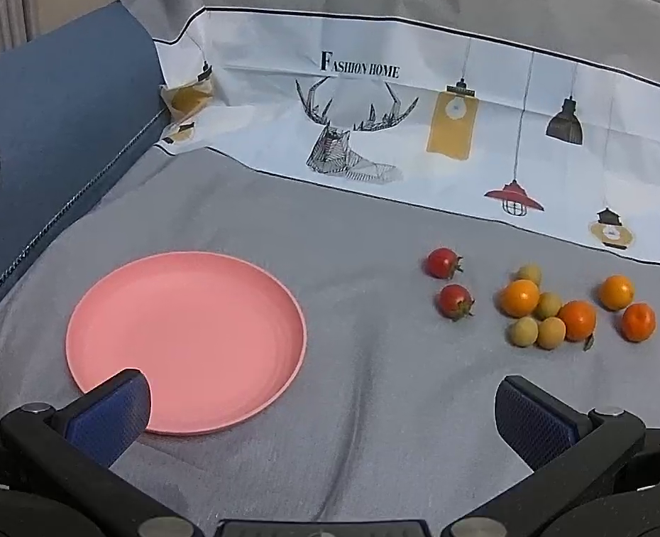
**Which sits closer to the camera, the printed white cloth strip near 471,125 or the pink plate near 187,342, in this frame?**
The pink plate.

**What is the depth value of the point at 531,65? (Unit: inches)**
26.9 in.

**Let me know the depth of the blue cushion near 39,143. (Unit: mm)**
457 mm.

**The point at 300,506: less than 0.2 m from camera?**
No.

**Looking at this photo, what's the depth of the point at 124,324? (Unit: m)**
0.441 m.

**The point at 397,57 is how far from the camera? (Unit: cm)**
70.0 cm.

